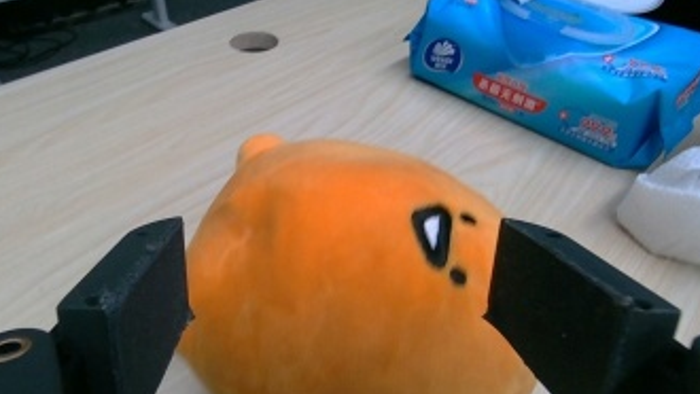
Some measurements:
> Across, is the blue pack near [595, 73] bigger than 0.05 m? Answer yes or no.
Yes
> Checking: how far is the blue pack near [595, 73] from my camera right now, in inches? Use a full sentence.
The distance between the lens and the blue pack near [595, 73] is 12.3 in.
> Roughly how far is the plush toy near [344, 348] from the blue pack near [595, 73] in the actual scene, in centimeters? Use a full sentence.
The vector from the plush toy near [344, 348] to the blue pack near [595, 73] has a length of 30.2 cm.
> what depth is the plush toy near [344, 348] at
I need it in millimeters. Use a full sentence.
From the lens, the plush toy near [344, 348] is about 118 mm away.
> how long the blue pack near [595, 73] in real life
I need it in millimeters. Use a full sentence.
A ruler laid along the blue pack near [595, 73] would read about 217 mm.
